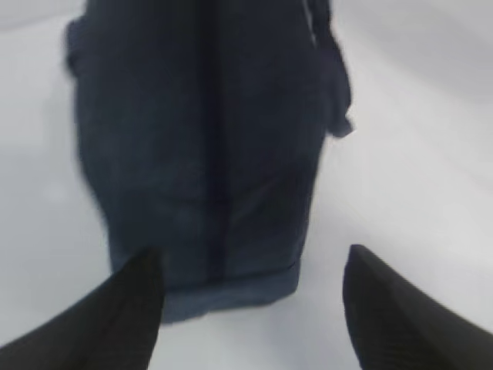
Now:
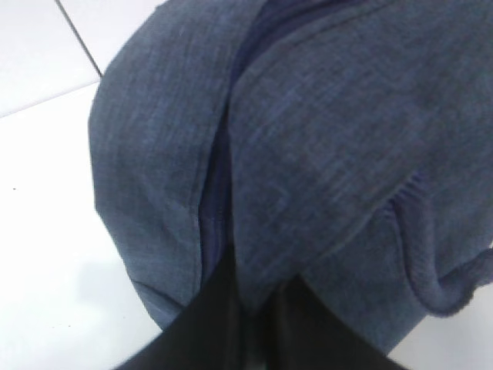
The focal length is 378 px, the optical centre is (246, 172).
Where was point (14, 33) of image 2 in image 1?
out of view
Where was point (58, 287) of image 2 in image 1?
out of view
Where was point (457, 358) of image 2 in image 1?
[327, 287]
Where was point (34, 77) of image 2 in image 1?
out of view
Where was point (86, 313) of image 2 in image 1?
[3, 292]
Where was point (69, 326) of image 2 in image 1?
out of view
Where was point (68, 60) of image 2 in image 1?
out of view
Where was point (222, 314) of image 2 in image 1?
on the gripper
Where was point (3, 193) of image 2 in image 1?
out of view
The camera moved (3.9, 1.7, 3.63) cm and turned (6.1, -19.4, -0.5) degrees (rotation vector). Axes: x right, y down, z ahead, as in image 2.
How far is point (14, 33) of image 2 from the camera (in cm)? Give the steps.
Match in image 1: out of view, so can't triangulate
Depth by eye: about 41.1 cm
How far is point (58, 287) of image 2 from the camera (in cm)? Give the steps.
Match in image 1: out of view, so can't triangulate
Depth by eye: about 30.2 cm
